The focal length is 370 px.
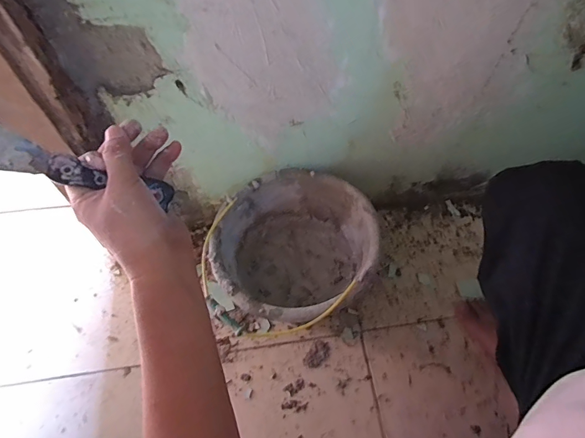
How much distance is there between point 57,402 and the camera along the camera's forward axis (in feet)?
2.49

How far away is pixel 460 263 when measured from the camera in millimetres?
831

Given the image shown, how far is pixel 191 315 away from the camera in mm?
336

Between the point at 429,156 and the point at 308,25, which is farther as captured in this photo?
the point at 429,156

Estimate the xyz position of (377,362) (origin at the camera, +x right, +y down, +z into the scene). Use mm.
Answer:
(170, 286, 734)

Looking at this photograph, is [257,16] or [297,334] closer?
[257,16]

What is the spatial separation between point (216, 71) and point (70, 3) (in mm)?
176

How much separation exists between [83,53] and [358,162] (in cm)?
49.2

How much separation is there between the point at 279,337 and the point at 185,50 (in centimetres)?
53.9

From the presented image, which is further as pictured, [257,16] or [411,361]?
[411,361]

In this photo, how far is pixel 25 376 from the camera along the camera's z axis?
80.6 cm

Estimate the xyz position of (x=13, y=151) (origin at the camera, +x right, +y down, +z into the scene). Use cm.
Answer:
(-22.8, -5.5, 31.6)

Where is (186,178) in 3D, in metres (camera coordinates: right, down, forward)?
(-0.201, -0.076, 0.725)

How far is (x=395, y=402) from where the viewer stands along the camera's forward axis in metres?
0.70

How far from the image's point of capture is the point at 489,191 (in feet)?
1.66

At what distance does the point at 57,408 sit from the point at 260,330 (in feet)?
1.41

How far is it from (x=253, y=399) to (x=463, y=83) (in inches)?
26.56

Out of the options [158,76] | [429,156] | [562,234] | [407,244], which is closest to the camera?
[562,234]

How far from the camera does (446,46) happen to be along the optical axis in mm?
539

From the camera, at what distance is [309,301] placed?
743 millimetres

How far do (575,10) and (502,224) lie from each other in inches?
12.38

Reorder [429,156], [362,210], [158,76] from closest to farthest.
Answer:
[158,76] < [362,210] < [429,156]

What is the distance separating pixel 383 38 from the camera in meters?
0.52
